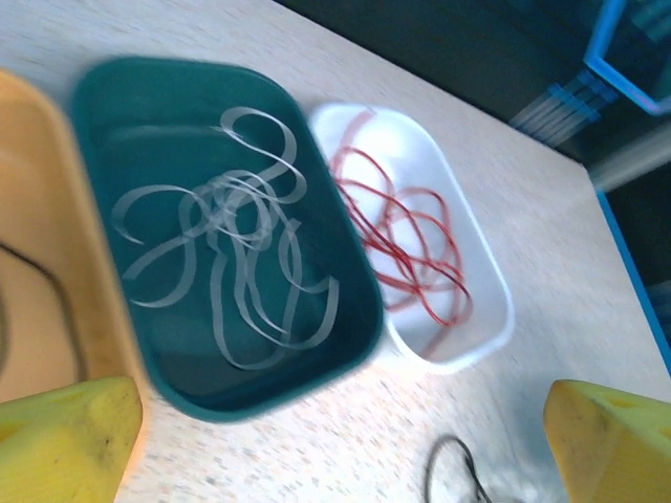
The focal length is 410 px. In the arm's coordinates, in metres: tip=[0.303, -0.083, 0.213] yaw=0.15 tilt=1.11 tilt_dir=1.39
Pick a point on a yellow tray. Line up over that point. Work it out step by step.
Yellow tray: at (66, 329)
Spot straight below the gripper: (157, 454)
Gap right in the image: about -0.066 m
Gap up in the image: about 0.063 m
Image right, in the arm's axes = (cos(yaw), sin(yaw)) = (cos(0.15), sin(0.15)) = (0.989, 0.149)
Image up, in the arm's axes = (-sin(yaw), cos(yaw)) = (-0.149, 0.989)
Move = gap right * image right + gap up * image up = -0.066 * (0.989, 0.149) + 0.063 * (-0.149, 0.989) = (-0.075, 0.052) m
Goal = tip + move = (0.303, -0.083) + (-0.075, 0.052) = (0.228, -0.031) m
Distance to move = sqrt((-0.075)^2 + 0.052^2) = 0.091 m
Lined up already (within 0.02 m)? 0.091 >= 0.02, so no
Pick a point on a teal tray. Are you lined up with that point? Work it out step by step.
Teal tray: at (145, 112)
Spot straight below the gripper: (157, 454)
Gap right in the image: about -0.065 m
Gap up in the image: about 0.226 m
Image right, in the arm's axes = (cos(yaw), sin(yaw)) = (cos(0.15), sin(0.15)) = (0.989, 0.149)
Image up, in the arm's axes = (-sin(yaw), cos(yaw)) = (-0.149, 0.989)
Move = gap right * image right + gap up * image up = -0.065 * (0.989, 0.149) + 0.226 * (-0.149, 0.989) = (-0.098, 0.214) m
Goal = tip + move = (0.303, -0.083) + (-0.098, 0.214) = (0.205, 0.131) m
Distance to move = sqrt((-0.098)^2 + 0.214^2) = 0.235 m
Lined up (within 0.02 m)? 0.235 >= 0.02, so no
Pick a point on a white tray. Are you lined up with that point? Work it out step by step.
White tray: at (396, 141)
Spot straight below the gripper: (157, 454)
Gap right in the image: about 0.168 m
Gap up in the image: about 0.305 m
Image right, in the arm's axes = (cos(yaw), sin(yaw)) = (cos(0.15), sin(0.15)) = (0.989, 0.149)
Image up, in the arm's axes = (-sin(yaw), cos(yaw)) = (-0.149, 0.989)
Move = gap right * image right + gap up * image up = 0.168 * (0.989, 0.149) + 0.305 * (-0.149, 0.989) = (0.121, 0.327) m
Goal = tip + move = (0.303, -0.083) + (0.121, 0.327) = (0.424, 0.244) m
Distance to move = sqrt(0.121^2 + 0.327^2) = 0.349 m
Lined up (within 0.02 m)? 0.349 >= 0.02, so no
